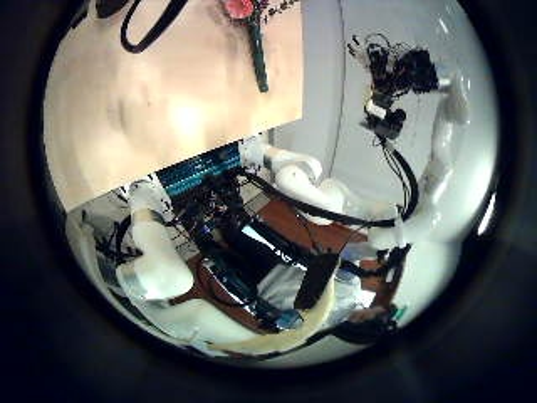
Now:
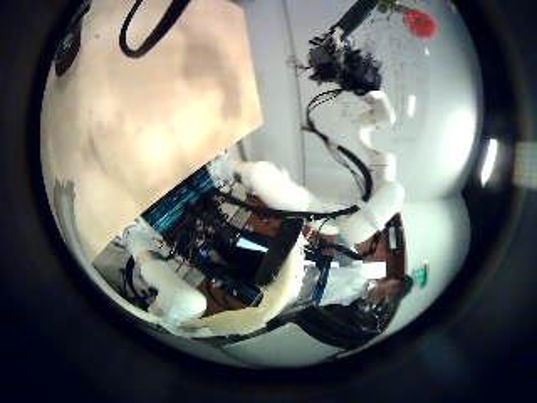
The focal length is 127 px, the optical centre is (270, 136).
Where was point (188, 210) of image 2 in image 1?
[207, 182]
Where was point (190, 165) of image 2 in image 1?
[219, 139]
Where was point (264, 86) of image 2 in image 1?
[307, 82]
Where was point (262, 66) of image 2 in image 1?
[309, 61]
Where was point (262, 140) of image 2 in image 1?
[294, 136]
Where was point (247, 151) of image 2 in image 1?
[276, 144]
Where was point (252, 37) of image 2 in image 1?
[303, 31]
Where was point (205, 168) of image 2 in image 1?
[235, 145]
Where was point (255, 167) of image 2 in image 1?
[289, 154]
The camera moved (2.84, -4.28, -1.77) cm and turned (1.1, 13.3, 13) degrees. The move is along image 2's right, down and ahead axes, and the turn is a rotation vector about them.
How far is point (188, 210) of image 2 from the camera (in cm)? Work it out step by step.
Match in image 1: (207, 182)
Lens distortion: too large to triangulate
Estimated depth: about 38.7 cm
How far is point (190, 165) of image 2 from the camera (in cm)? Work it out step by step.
Match in image 1: (219, 139)
Lens distortion: too large to triangulate
Estimated depth: about 38.5 cm
